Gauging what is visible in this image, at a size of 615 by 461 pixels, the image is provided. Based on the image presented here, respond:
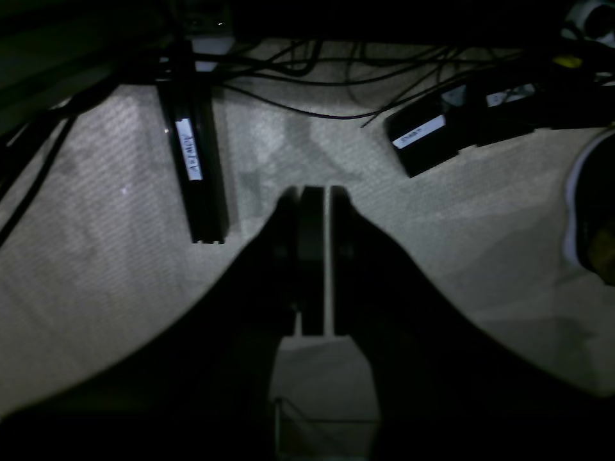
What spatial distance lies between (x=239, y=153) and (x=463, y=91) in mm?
319

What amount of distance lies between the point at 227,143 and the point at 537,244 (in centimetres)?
55.1

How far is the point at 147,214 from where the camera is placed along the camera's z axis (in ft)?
1.890

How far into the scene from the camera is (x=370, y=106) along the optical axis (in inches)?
18.90

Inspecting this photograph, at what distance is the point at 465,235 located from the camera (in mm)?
585

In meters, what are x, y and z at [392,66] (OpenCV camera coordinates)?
(0.112, -0.215, 0.452)

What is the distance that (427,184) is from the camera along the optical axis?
1.754 ft

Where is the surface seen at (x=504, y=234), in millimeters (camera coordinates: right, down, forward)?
(345, 7, 582)

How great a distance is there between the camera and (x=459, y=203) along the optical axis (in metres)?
0.551

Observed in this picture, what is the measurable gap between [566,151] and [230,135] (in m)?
0.501

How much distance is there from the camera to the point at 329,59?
0.446 metres

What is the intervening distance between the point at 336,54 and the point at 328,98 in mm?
56

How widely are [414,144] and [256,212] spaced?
0.262m

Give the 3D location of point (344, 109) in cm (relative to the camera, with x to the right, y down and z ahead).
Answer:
(5.3, -16.8, 48.3)

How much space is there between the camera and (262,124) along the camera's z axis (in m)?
0.492

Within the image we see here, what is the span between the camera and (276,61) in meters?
0.450

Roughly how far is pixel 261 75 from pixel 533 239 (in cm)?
52.2

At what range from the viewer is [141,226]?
58.8cm
